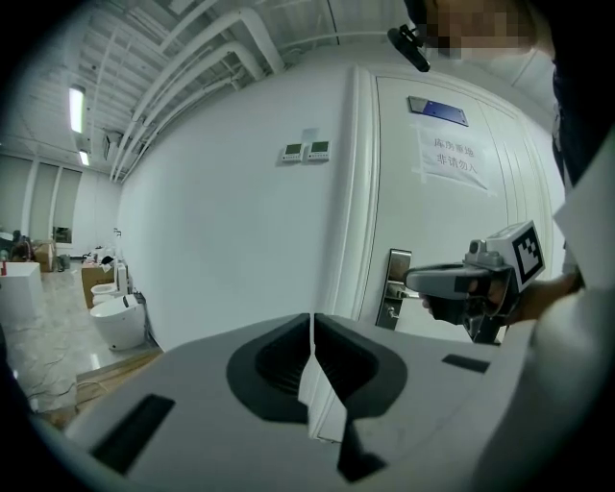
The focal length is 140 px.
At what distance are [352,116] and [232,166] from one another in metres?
0.606

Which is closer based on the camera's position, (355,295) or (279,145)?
(355,295)

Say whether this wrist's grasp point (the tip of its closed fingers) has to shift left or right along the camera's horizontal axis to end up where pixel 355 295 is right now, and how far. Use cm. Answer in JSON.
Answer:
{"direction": "right", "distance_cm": 14.1}

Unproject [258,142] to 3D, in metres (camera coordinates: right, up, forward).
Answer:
(-0.245, 0.494, 0.598)

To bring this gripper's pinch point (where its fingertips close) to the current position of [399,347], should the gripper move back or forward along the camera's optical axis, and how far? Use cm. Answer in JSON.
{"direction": "back", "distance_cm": 6.0}

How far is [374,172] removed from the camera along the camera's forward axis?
1.461 ft

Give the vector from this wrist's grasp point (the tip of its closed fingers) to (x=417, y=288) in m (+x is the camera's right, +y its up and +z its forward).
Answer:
(0.124, -0.001, 0.039)

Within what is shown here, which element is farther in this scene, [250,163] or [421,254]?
[250,163]

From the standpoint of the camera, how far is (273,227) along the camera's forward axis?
1.807 ft

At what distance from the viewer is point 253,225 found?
0.581 meters

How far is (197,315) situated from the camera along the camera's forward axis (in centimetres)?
69.7

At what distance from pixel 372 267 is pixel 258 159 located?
656mm

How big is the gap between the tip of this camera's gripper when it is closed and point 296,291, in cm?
42.2

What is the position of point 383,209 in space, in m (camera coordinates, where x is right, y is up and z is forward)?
(0.245, 0.117, 0.440)

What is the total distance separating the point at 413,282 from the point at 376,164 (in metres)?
0.451

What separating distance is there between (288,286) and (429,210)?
55.8cm

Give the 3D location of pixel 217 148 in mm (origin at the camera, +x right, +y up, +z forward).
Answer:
(-556, 582, 697)

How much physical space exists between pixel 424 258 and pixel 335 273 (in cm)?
29.6

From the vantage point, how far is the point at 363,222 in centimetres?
44.6

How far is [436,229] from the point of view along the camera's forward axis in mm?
386

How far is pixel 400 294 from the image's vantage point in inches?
15.85

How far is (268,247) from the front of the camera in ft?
1.816

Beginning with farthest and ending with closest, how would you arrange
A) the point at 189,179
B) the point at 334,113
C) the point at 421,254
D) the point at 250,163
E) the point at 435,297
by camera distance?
the point at 189,179
the point at 250,163
the point at 334,113
the point at 421,254
the point at 435,297

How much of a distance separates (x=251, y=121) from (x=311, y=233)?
732 millimetres

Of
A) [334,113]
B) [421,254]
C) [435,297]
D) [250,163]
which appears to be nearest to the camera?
[435,297]

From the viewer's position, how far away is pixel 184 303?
0.742 meters

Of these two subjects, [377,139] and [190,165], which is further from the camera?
[190,165]
